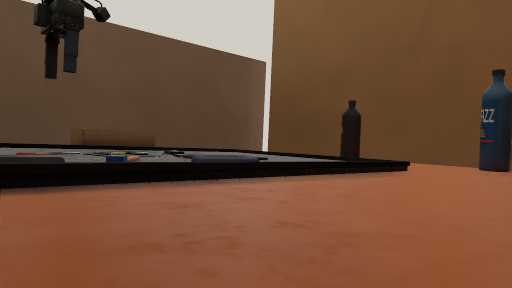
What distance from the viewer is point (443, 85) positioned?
7.505 feet

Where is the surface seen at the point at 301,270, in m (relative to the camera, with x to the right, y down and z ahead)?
(0.025, 0.070, 0.207)

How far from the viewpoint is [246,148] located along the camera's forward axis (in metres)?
3.50

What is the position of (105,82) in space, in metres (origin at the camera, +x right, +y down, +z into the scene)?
(-1.040, -0.425, 2.588)

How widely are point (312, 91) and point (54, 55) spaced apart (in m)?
2.43

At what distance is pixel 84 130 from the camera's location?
4.280 feet

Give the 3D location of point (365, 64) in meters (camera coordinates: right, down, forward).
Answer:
(0.784, -0.569, 2.682)

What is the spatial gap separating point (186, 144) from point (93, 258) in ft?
9.45

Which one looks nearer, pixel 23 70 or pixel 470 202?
pixel 470 202

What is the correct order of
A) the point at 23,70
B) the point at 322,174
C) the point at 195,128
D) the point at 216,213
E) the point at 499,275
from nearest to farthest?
the point at 499,275 < the point at 216,213 < the point at 322,174 < the point at 23,70 < the point at 195,128

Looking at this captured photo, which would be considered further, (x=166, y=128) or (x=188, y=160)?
(x=166, y=128)

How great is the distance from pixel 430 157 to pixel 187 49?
197.2 cm

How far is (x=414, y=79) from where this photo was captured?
7.937 feet

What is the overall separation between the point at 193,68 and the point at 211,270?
9.819 ft

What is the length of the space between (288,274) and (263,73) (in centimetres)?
349.9

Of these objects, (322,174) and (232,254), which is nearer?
(232,254)

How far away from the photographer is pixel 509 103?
135.9 cm

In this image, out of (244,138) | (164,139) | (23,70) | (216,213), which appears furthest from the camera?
(244,138)

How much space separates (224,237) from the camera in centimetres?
27.0

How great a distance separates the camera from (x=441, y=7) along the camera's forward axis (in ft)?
7.58

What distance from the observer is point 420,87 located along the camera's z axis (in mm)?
2390

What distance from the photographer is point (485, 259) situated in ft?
0.80

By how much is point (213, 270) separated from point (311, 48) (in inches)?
118.32
